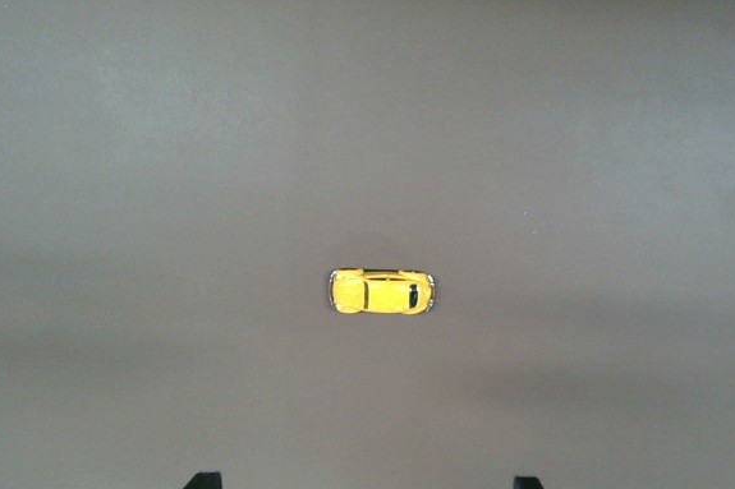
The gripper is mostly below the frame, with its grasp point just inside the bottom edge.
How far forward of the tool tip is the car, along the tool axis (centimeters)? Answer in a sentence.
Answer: Measured along the approach axis, the fingertips are short of the car by 35.2 cm.
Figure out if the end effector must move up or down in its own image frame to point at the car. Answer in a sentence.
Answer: To line up on the car, the camera view shows the gripper should go up.
